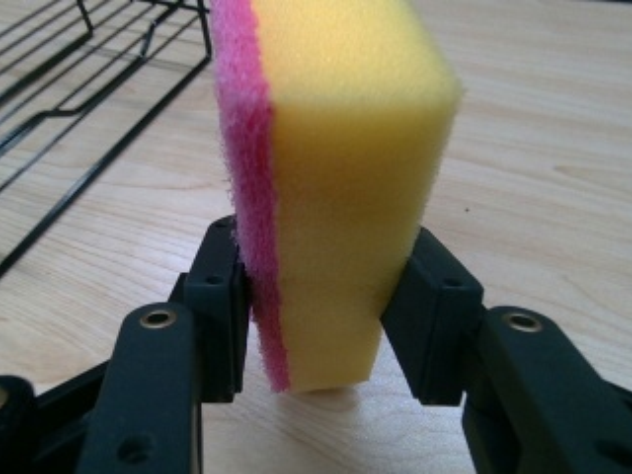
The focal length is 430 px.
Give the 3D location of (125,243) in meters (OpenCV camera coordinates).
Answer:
(-0.088, 0.003, 0.190)

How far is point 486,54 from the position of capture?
0.274 metres

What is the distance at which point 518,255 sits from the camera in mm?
184

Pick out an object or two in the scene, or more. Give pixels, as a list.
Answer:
- upright yellow-and-pink foam sponge (336, 168)

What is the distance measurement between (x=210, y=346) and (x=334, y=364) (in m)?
0.042

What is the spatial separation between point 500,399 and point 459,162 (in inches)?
6.59

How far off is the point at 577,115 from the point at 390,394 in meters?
0.185

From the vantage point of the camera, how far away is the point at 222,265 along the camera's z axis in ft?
0.259

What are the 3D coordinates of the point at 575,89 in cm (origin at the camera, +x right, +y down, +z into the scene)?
(14.4, -8.2, 25.1)

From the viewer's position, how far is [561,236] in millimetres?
190

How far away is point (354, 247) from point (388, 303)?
0.029m

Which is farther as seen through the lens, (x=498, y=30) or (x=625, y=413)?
(x=498, y=30)

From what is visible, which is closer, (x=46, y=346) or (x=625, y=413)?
(x=625, y=413)

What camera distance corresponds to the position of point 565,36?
284 millimetres

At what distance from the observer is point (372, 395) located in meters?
0.150

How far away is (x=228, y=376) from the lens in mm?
76

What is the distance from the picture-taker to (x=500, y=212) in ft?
0.651
